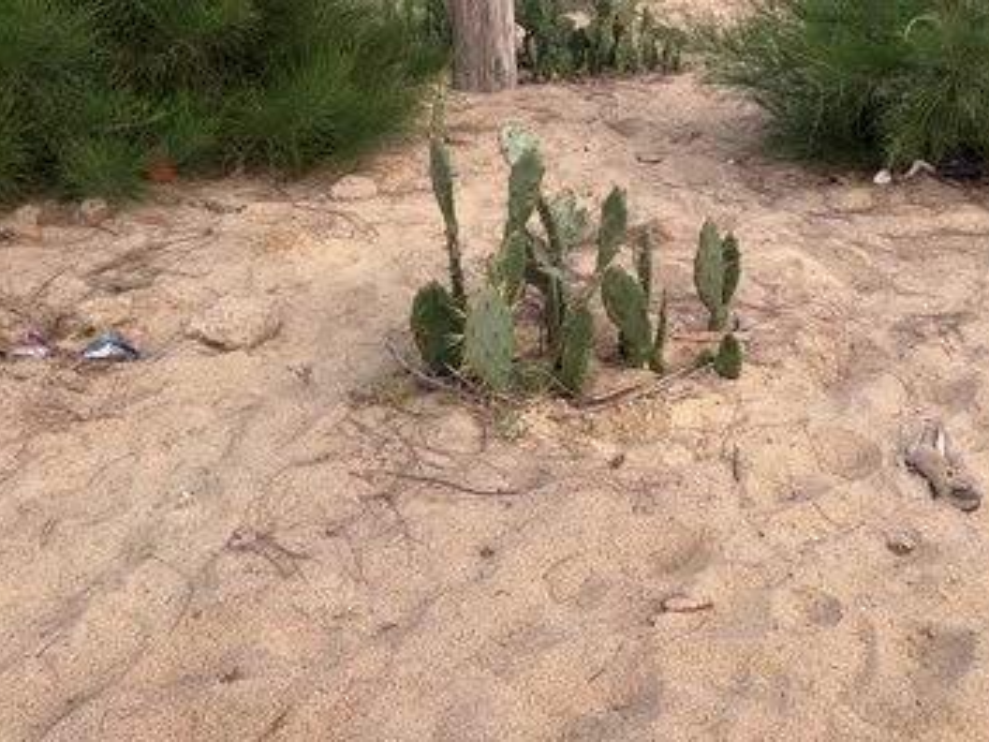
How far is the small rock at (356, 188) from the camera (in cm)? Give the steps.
Edges: (329, 189), (378, 188)
Actual span: about 16.7 cm
Apparent span = sqrt((378 - 329)^2 + (189 - 188)^2) = 49 px
Focal length: about 1240 px
Distance = focal length * actual span / apparent span = 1240 * 16.7 / 49 = 422.6 cm
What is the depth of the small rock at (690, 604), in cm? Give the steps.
Edges: (660, 604), (714, 604)
Actual span: about 9.7 cm
Apparent span = 714 - 660 = 54 px
Distance = focal length * actual span / apparent span = 1240 * 9.7 / 54 = 222.7 cm
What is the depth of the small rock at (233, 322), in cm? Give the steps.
Edges: (184, 328), (282, 316)
Actual span: about 25.0 cm
Apparent span = sqrt((282 - 184)^2 + (328 - 316)^2) = 99 px
Distance = focal length * actual span / apparent span = 1240 * 25.0 / 99 = 313.1 cm
